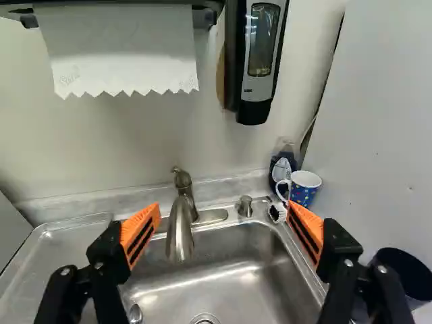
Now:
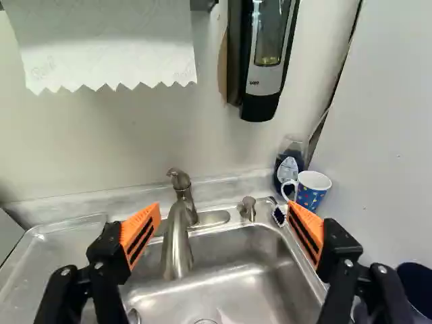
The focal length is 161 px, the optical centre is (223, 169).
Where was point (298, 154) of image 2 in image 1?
[290, 156]
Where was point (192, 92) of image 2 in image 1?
[194, 99]
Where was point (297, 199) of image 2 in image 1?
[290, 197]
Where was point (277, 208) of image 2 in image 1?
[272, 206]
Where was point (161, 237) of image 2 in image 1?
[164, 234]
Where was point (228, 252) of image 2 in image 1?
[226, 249]
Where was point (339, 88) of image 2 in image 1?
[325, 94]
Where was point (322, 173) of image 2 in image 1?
[313, 172]
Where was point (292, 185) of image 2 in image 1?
[286, 185]
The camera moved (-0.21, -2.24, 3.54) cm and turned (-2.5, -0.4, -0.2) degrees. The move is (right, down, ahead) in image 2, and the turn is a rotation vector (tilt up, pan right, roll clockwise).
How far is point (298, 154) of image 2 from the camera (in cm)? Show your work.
In image 1: (290, 156)
Lens distortion: small
Without the rotation = (290, 156) rotated by (2.5, 0.4, 0.2) degrees = (292, 149)
Shift in x = 292 − 298 = -6 px, too small to triangulate
Depth by eye ≈ 47.7 cm
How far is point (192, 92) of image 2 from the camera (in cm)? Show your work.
In image 1: (194, 99)
Lens distortion: small
Without the rotation = (194, 99) rotated by (2.5, 0.4, 0.2) degrees = (195, 90)
Shift in x = 195 − 192 = 3 px, too small to triangulate
Depth by eye ≈ 39.6 cm
